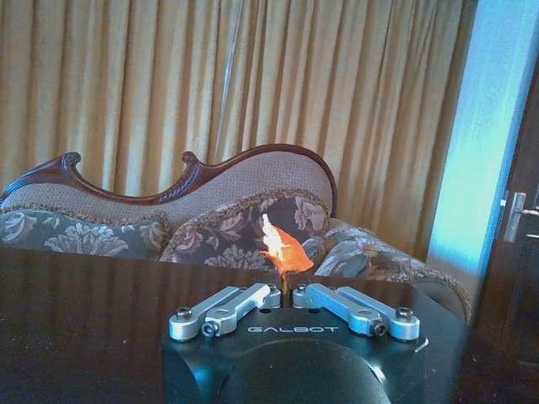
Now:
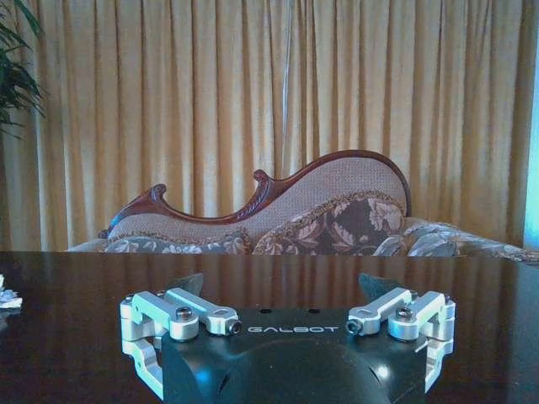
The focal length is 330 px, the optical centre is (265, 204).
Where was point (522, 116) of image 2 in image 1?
[443, 135]
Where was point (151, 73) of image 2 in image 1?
[76, 22]
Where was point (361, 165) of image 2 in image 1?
[294, 161]
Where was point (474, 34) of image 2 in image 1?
[414, 50]
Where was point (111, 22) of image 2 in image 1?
out of view
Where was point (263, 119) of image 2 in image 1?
[201, 96]
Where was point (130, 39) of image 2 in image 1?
out of view
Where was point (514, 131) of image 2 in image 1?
[435, 147]
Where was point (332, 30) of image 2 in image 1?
[284, 16]
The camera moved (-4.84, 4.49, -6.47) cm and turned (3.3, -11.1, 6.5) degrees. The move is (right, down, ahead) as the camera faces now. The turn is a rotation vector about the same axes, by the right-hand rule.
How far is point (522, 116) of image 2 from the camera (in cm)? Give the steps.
Match in image 1: (443, 135)
Lens distortion: small
Corrected for the turn = (443, 135) rotated by (-3.3, 11.1, -6.5) degrees = (523, 121)
Disparity in y = 121 − 116 = 5 px, too small to triangulate
Estimated depth ≈ 217.2 cm
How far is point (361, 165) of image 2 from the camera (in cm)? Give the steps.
Match in image 1: (294, 161)
Lens distortion: small
Corrected for the turn = (294, 161) rotated by (-3.3, 11.1, -6.5) degrees = (356, 172)
Disparity in y = 172 − 165 = 7 px, too small to triangulate
Estimated depth ≈ 173.4 cm
